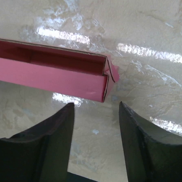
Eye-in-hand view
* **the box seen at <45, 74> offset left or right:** 4.4 cm left
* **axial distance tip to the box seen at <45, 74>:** 1.6 cm
